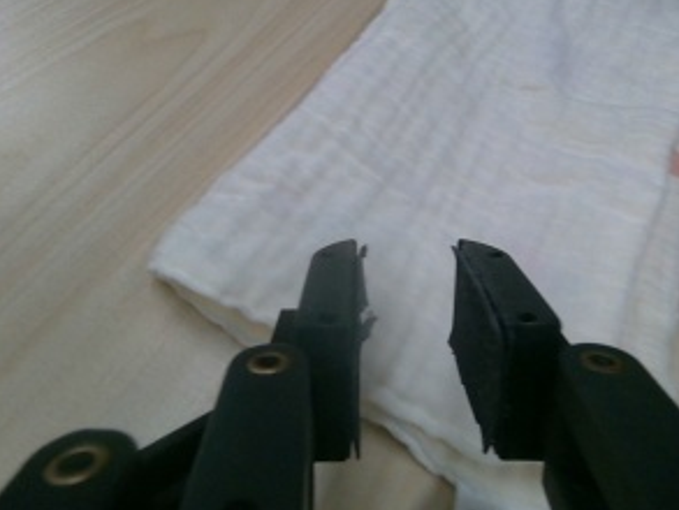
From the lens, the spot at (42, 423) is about 13 centimetres away.
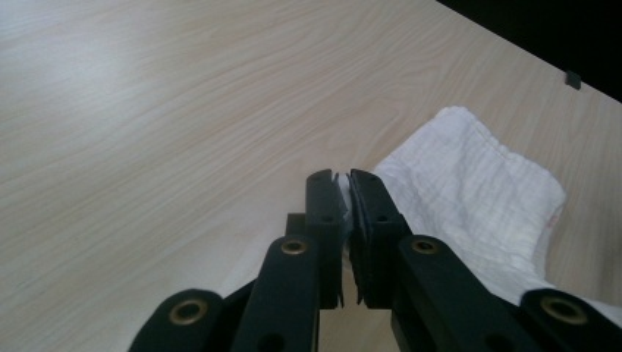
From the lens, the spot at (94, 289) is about 16 centimetres away.
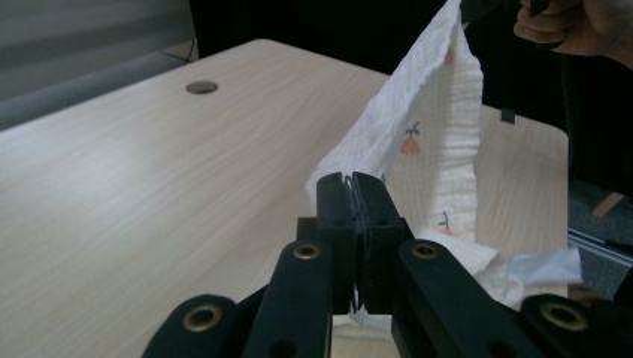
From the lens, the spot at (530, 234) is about 32 centimetres away.
